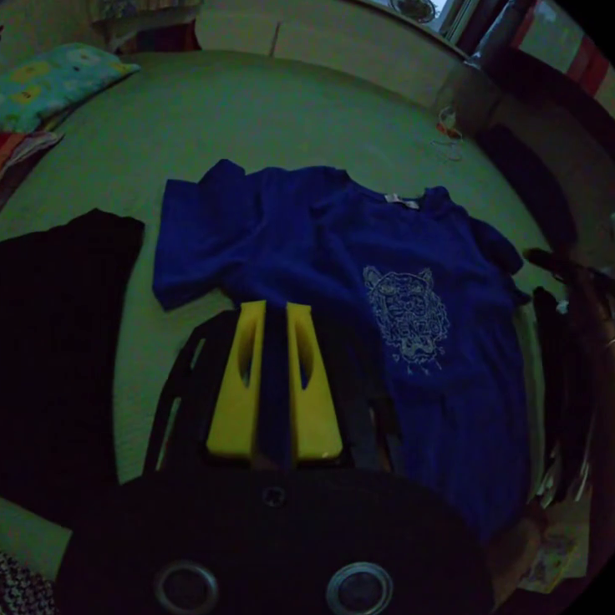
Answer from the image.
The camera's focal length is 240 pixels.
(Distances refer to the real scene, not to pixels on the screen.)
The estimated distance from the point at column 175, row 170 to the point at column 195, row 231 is 0.199 m.
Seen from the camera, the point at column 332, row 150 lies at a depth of 0.569 m.
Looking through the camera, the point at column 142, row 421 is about 0.227 m away.
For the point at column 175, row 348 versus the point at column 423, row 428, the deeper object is the point at column 423, row 428.
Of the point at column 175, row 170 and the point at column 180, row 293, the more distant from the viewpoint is the point at column 175, row 170.
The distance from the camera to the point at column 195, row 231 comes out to 0.329 m.
